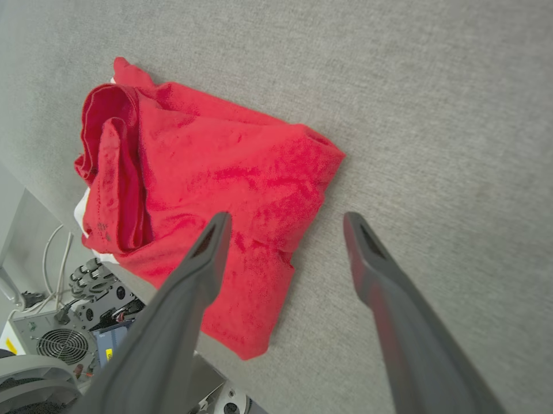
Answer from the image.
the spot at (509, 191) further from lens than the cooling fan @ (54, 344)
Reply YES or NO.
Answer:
NO.
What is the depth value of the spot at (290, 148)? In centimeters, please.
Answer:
Around 15.6 centimeters.
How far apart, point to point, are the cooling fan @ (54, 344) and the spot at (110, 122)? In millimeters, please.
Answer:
Roughly 785 millimeters.
